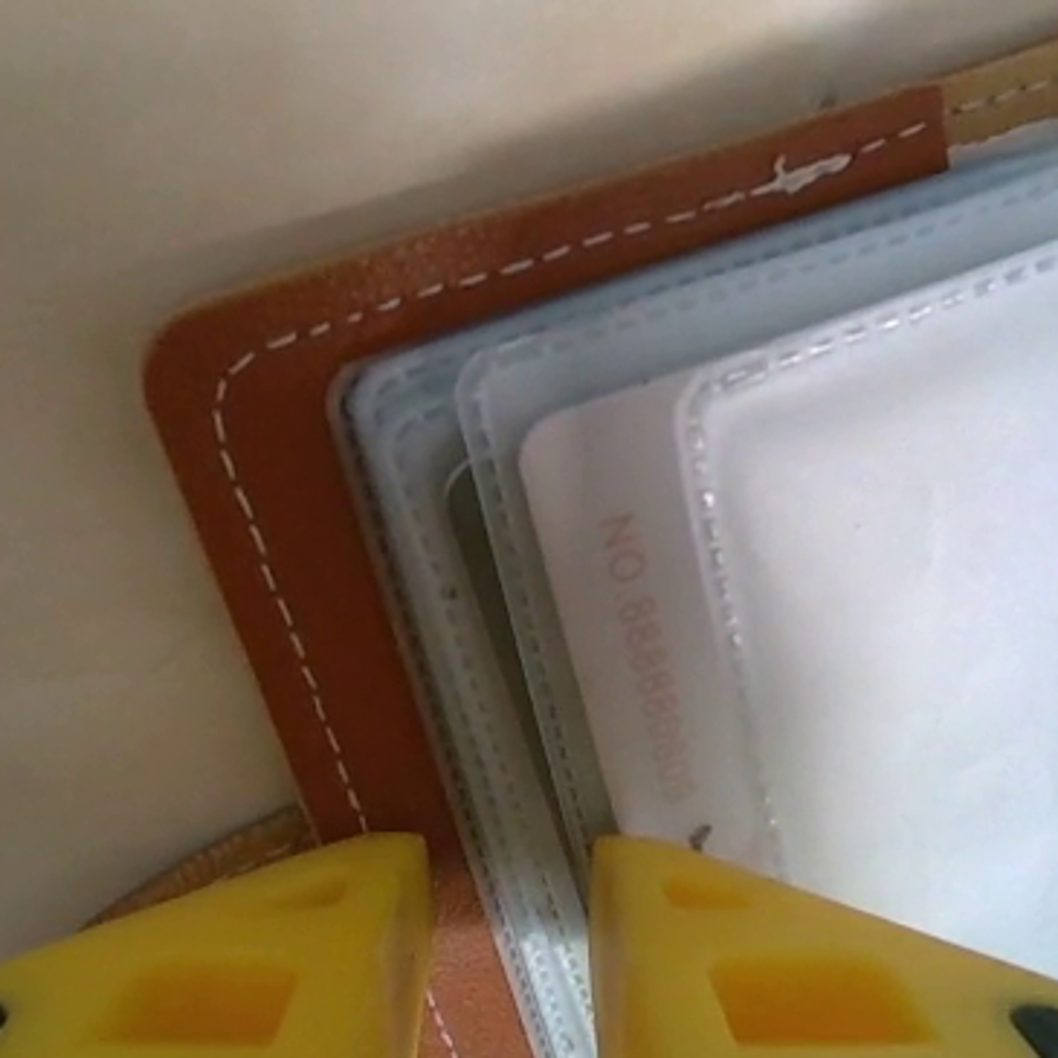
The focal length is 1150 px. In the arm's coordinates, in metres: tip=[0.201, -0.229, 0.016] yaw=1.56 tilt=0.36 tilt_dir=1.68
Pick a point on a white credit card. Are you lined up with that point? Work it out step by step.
White credit card: pixel (613, 566)
Where the gripper would land: (506, 886)
Gap right in the picture ≈ 0.006 m
Gap up in the picture ≈ 0.031 m
Picture right, in the arm's axes = (cos(yaw), sin(yaw)) = (cos(1.56), sin(1.56)) = (0.011, 1.000)
Picture up, in the arm's axes = (-sin(yaw), cos(yaw)) = (-1.000, 0.011)
Move = gap right · picture right + gap up · picture up = 0.006 · (0.011, 1.000) + 0.031 · (-1.000, 0.011) = (-0.031, 0.006) m
New position = tip + move = (0.201, -0.229) + (-0.031, 0.006) = (0.170, -0.223) m
Length of the move = √((-0.031)² + 0.006²) = 0.032 m
Lined up (within 0.02 m)? 0.032 ≥ 0.02, so no
